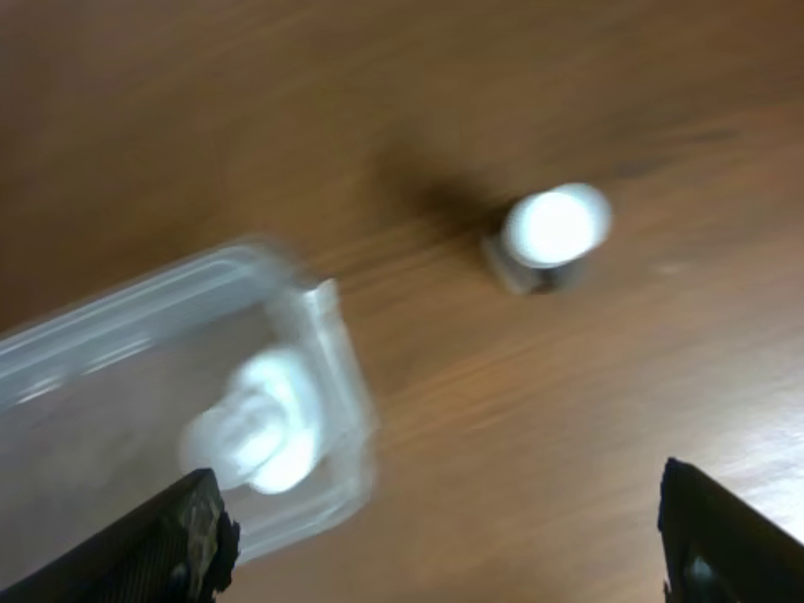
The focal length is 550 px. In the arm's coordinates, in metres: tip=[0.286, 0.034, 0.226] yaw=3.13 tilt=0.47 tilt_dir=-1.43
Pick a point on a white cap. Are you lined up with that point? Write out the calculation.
White cap: at (555, 228)
Where the gripper would land: (451, 372)
Error right in the picture ~ 0.044 m
Error up in the picture ~ 0.069 m
Picture right, in the arm's axes = (cos(yaw), sin(yaw)) = (cos(3.13), sin(3.13)) = (-1.000, 0.012)
Picture up, in the arm's axes = (-sin(yaw), cos(yaw)) = (-0.012, -1.000)
Move = error right * picture right + error up * picture up = 0.044 * (-1.000, 0.012) + 0.069 * (-0.012, -1.000) = (-0.045, -0.068) m
Target = tip + move = (0.286, 0.034) + (-0.045, -0.068) = (0.241, -0.034) m
Distance to move = sqrt((-0.045)**2 + (-0.068)**2) = 0.082 m
Lined up (within 0.02 m)? 0.082 >= 0.02, so no
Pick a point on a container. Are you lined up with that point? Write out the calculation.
Container: at (39, 427)
Where the gripper would land: (451, 372)
Error right in the picture ~ -0.270 m
Error up in the picture ~ -0.041 m
Picture right, in the arm's axes = (cos(yaw), sin(yaw)) = (cos(3.13), sin(3.13)) = (-1.000, 0.012)
Picture up, in the arm's axes = (-sin(yaw), cos(yaw)) = (-0.012, -1.000)
Move = error right * picture right + error up * picture up = -0.270 * (-1.000, 0.012) + (-0.041) * (-0.012, -1.000) = (0.270, 0.038) m
Target = tip + move = (0.286, 0.034) + (0.270, 0.038) = (0.556, 0.072) m
Distance to move = sqrt(0.270**2 + 0.038**2) = 0.273 m
Lined up (within 0.02 m)? 0.273 >= 0.02, so no
